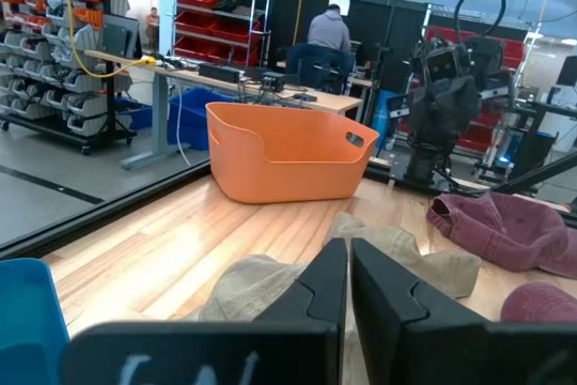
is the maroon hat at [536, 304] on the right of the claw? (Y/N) Y
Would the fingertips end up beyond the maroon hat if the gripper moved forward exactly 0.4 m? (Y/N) Y
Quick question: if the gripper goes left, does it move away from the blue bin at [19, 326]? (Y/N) N
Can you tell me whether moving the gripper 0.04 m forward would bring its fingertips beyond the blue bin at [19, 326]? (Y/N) N
